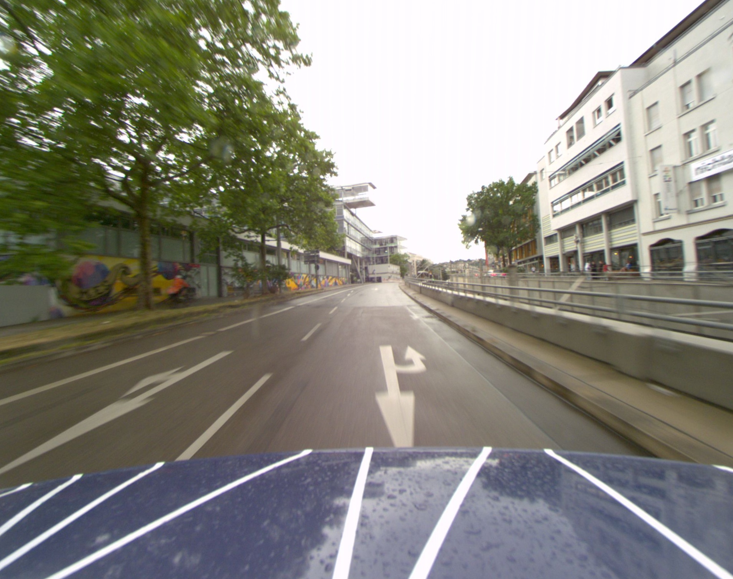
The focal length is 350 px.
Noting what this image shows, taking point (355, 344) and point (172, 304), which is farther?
point (172, 304)

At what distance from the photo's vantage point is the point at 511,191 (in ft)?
195

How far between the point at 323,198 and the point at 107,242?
39.1ft

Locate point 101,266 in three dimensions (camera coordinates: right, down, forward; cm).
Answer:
(-1372, -121, 1818)

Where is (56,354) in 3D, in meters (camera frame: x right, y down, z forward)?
(-7.05, 1.45, 8.11)

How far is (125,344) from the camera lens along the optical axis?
971 centimetres

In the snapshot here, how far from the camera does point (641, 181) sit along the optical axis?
27737mm

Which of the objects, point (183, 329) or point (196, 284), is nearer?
point (183, 329)

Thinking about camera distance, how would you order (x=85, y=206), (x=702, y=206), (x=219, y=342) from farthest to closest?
1. (x=702, y=206)
2. (x=85, y=206)
3. (x=219, y=342)

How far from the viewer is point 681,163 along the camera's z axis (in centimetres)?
2398

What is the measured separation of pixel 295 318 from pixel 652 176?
29.8m

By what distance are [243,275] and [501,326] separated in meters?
17.0

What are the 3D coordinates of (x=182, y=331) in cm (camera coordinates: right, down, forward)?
(-626, 140, 1201)

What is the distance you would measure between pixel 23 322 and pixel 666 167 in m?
38.6

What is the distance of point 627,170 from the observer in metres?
28.6

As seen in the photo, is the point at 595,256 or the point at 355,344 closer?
the point at 355,344

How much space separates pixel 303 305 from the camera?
67.0 ft

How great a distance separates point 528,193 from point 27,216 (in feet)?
206

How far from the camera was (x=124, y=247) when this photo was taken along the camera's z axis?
19.9 metres

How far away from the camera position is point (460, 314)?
40.4 ft

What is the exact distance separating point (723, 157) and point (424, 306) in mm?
21629

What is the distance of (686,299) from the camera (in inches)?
493

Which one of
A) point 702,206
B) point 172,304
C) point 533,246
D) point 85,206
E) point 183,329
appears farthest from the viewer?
point 533,246
